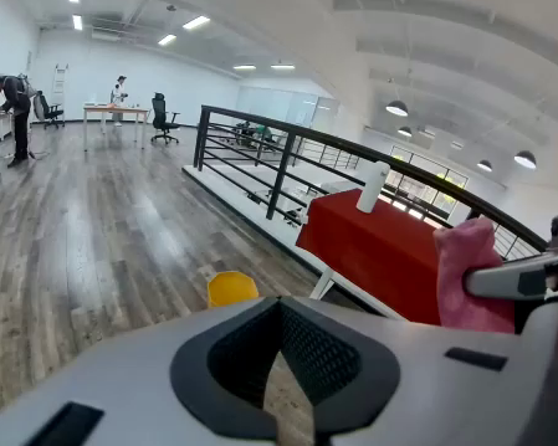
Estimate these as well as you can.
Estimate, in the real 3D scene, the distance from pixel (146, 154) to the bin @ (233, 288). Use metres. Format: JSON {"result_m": 3.20}
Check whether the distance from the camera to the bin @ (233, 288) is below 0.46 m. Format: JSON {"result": false}
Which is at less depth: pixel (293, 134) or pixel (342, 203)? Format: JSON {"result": "pixel (342, 203)"}
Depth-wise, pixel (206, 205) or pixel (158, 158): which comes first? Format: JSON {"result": "pixel (206, 205)"}
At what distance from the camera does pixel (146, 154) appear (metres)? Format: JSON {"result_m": 2.75}
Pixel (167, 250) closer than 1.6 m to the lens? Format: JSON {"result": true}
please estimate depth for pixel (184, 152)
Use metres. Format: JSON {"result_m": 3.46}
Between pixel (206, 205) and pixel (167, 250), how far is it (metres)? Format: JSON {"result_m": 0.79}
